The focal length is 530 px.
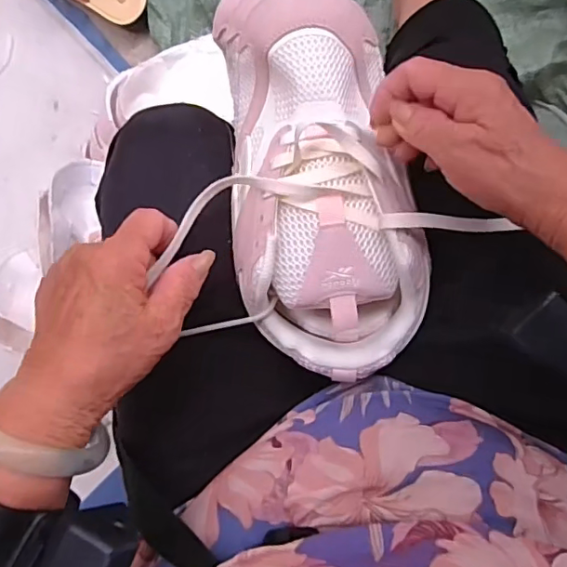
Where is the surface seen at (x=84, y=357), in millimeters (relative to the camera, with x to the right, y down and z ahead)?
(-92, 33, 257)

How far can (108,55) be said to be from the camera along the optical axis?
73.5cm

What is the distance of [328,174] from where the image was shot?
315 millimetres

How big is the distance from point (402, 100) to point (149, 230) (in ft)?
0.512

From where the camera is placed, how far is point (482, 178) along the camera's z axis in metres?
0.257

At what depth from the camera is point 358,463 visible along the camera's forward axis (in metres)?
0.300

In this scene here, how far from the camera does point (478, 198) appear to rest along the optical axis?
26.6 cm

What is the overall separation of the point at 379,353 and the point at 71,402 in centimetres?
17.4

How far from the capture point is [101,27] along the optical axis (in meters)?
0.732

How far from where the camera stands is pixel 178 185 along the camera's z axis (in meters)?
0.344

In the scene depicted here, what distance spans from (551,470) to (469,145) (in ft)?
0.620

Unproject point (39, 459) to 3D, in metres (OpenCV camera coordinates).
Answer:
(-0.107, 0.077, 0.249)

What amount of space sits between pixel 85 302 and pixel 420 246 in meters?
0.192

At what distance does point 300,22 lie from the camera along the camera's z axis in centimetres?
31.0

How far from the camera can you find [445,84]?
0.868ft

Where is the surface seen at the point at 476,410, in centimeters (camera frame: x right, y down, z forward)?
(12.4, 7.9, 33.7)

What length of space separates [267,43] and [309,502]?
263mm
